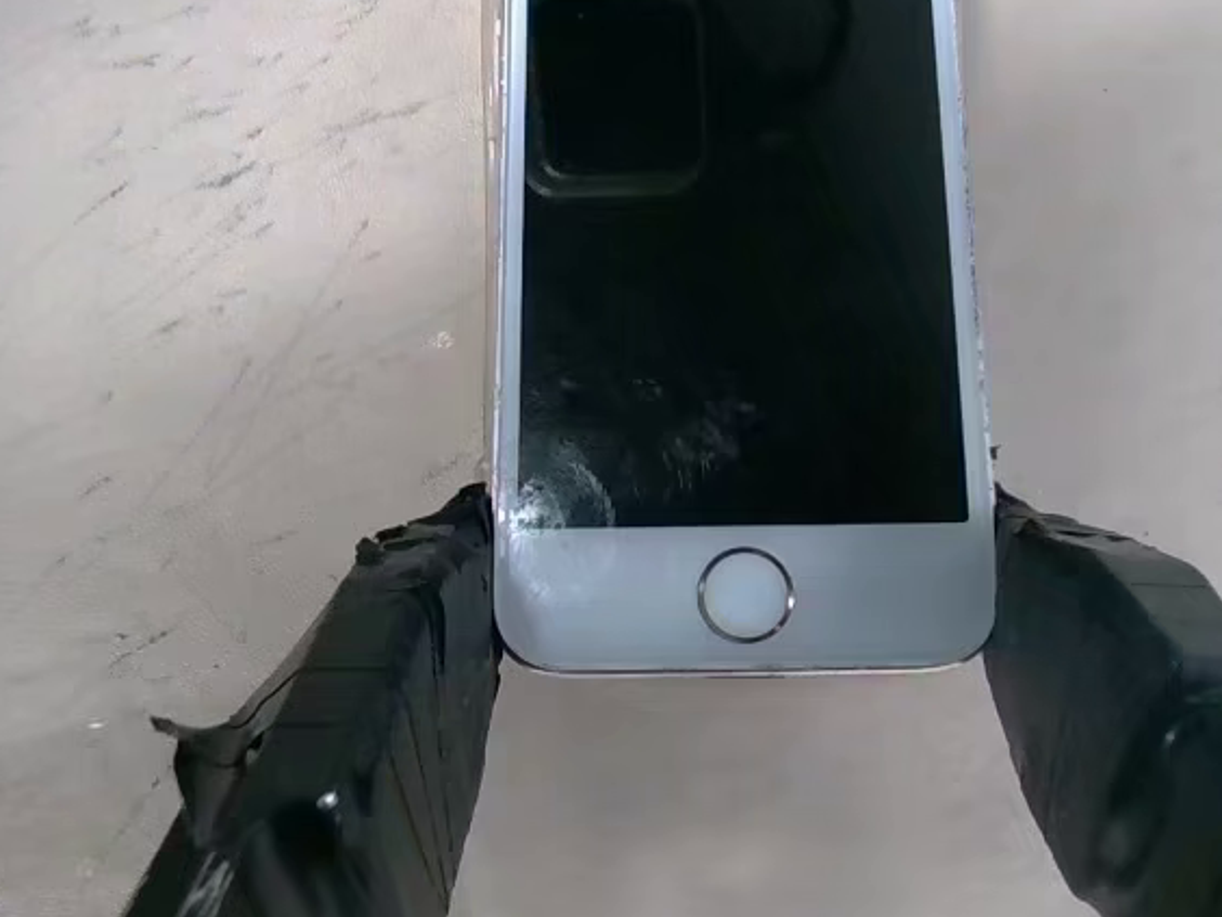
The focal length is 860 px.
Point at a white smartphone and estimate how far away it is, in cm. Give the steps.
Location: (742, 449)
Endpoints: (498, 312), (977, 309)
Apparent size = sqrt((977 - 498)^2 + (312 - 309)^2) = 479 px
Real size ≈ 5.4 cm
Distance = focal length * real size / apparent size = 860 * 5.4 / 479 = 9.7 cm
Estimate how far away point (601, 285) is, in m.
0.10
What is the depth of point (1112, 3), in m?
0.12
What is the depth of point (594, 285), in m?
0.10
